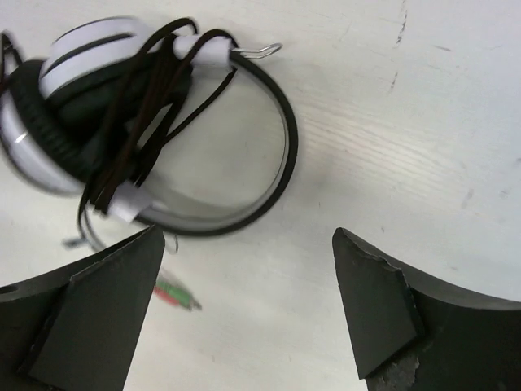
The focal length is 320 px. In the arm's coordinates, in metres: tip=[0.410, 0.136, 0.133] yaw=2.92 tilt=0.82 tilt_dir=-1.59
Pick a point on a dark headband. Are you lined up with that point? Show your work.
Dark headband: pixel (292, 155)
Going straight down, the gripper lands at: (284, 208)
Error right in the image ≈ 0.008 m
Error up in the image ≈ 0.044 m
Image right, in the arm's axes = (cos(yaw), sin(yaw)) = (cos(2.92), sin(2.92)) = (-0.976, 0.220)
Image up, in the arm's axes = (-sin(yaw), cos(yaw)) = (-0.220, -0.976)
Move = error right * image right + error up * image up = 0.008 * (-0.976, 0.220) + 0.044 * (-0.220, -0.976) = (-0.017, -0.041) m
Target = tip + move = (0.410, 0.136) + (-0.017, -0.041) = (0.393, 0.095) m
Length of the move = sqrt((-0.017)^2 + (-0.041)^2) = 0.044 m
Lined up (within 0.02 m)? 0.044 >= 0.02, so no
